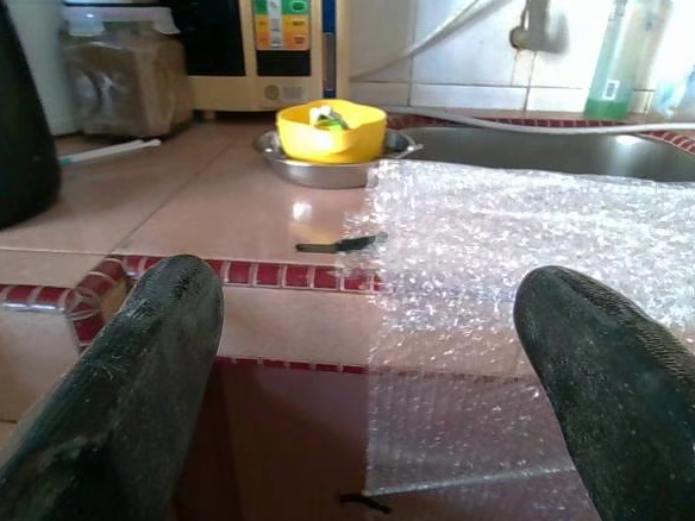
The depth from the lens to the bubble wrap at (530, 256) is 310 millimeters.
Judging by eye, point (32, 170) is 380 millimeters from the camera.
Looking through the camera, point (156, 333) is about 71 millimeters away.
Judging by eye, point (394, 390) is 346 millimeters from the camera.
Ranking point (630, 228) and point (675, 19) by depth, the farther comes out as point (675, 19).
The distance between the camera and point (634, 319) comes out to 75 millimeters.
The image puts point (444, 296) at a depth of 298 millimeters.
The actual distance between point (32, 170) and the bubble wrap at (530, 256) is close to 380 millimeters.
